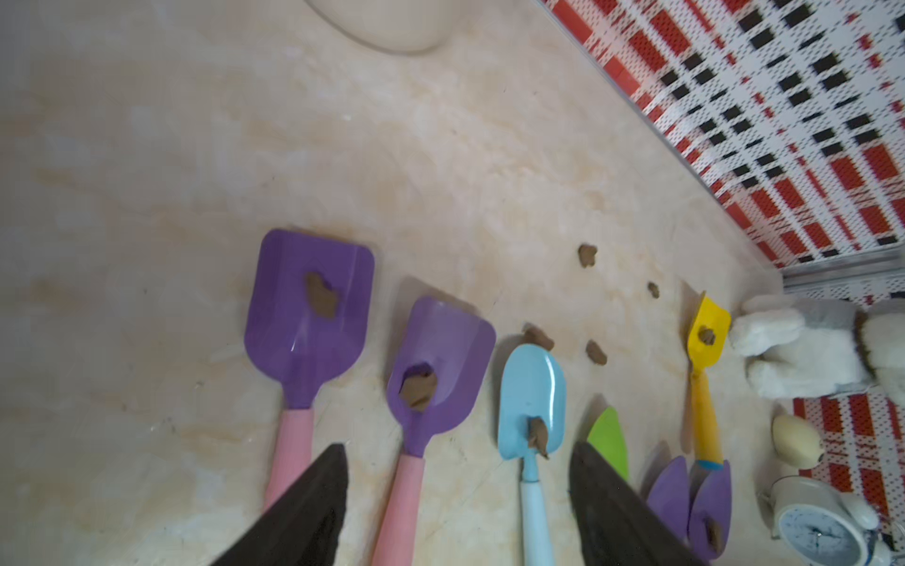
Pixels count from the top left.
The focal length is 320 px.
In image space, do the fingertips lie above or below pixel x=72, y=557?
Above.
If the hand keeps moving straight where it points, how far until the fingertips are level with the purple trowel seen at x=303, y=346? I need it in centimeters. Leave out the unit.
10.1
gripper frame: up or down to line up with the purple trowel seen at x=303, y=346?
down
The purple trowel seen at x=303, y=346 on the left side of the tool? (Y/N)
Y.
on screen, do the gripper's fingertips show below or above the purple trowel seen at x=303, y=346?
Below.
